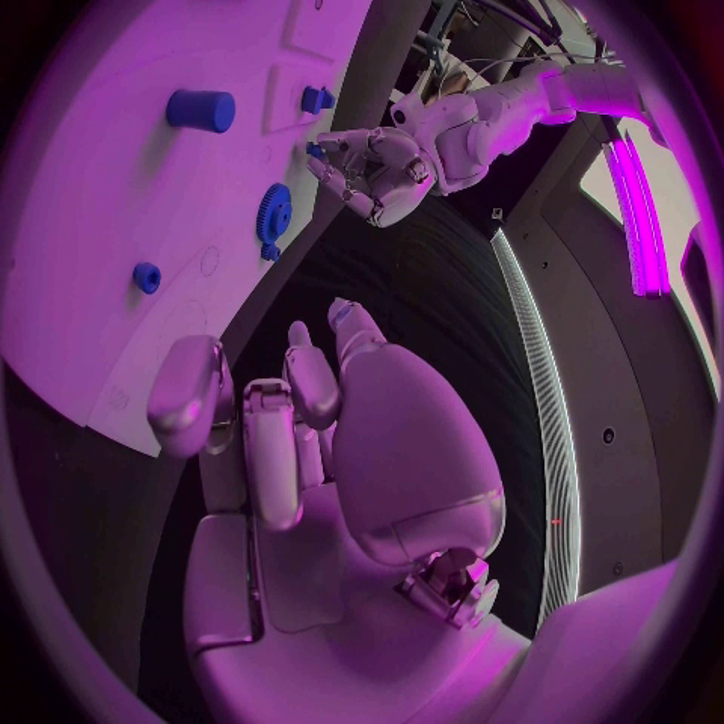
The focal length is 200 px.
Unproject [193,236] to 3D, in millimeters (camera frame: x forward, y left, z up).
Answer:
(115, 125, 77)

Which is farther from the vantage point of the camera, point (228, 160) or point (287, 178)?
point (287, 178)

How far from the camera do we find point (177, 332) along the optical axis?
0.136 meters

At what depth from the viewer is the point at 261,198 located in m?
0.181

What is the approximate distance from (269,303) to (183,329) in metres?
0.239

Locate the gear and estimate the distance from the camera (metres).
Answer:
(275, 219), 0.201 metres

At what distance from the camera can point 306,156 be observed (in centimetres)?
22.0

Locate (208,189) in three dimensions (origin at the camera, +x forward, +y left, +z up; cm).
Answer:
(10.8, 11.1, 10.4)

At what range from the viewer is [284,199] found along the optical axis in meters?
0.203

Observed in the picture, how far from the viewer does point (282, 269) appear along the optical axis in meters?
0.374

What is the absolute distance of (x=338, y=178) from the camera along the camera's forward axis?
7.85 inches

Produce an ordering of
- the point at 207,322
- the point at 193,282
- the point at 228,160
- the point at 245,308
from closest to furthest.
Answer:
the point at 228,160 < the point at 193,282 < the point at 207,322 < the point at 245,308

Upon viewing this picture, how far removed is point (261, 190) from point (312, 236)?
11.56 inches

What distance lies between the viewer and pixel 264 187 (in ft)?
0.577

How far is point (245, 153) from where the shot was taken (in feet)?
0.403

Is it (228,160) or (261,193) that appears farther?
(261,193)

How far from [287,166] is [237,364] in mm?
246

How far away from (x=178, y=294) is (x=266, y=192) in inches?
5.13
